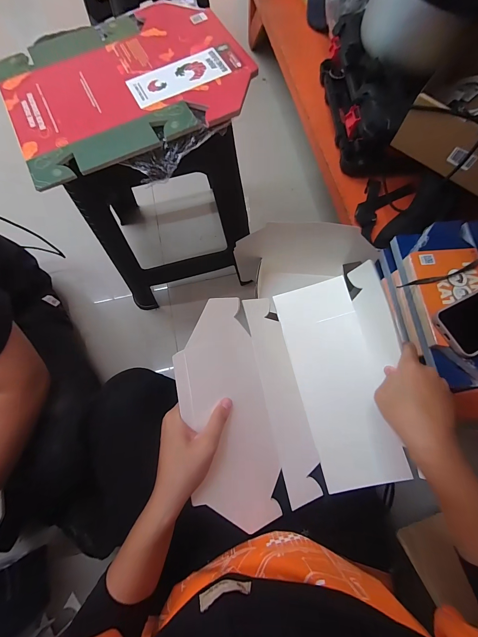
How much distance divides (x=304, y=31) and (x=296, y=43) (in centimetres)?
3.7

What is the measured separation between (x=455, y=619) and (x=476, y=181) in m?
0.685

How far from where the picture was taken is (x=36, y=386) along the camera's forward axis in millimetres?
470

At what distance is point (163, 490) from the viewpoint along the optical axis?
0.280m

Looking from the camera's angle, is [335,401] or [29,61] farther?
[29,61]

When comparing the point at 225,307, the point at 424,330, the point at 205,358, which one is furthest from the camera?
the point at 424,330

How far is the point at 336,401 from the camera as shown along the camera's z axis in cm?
39.6

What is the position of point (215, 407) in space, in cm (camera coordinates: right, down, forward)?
(-2.7, 10.0, 32.1)

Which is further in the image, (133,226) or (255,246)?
(133,226)

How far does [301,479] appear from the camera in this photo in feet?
1.228

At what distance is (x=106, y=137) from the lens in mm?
381

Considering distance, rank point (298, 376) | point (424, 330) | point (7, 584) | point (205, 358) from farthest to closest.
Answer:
point (7, 584), point (424, 330), point (298, 376), point (205, 358)

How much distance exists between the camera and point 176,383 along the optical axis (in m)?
0.305

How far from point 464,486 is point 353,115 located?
0.699 meters

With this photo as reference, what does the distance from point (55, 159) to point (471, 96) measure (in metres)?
0.796

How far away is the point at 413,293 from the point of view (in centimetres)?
49.2

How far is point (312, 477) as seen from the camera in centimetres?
38.1

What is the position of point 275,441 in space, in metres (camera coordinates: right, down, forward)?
(0.047, 0.162, 0.372)

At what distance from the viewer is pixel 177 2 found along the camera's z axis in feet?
1.521

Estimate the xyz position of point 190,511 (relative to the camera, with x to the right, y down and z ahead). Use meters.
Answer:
(-0.064, 0.254, 0.373)

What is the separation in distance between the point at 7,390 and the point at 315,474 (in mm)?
464

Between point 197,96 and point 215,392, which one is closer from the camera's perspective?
point 215,392

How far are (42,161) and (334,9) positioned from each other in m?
0.842
